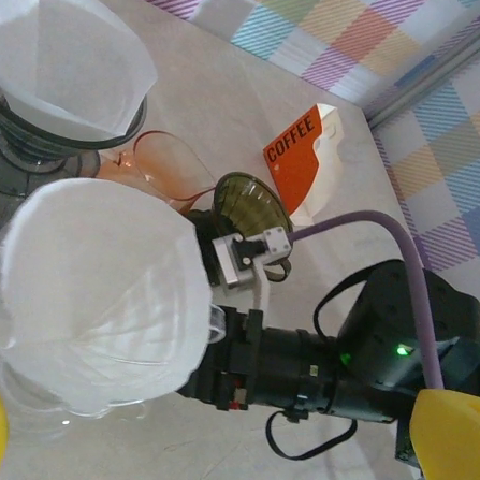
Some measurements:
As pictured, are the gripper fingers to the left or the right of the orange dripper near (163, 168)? right
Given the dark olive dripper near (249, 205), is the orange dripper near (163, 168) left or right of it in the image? left
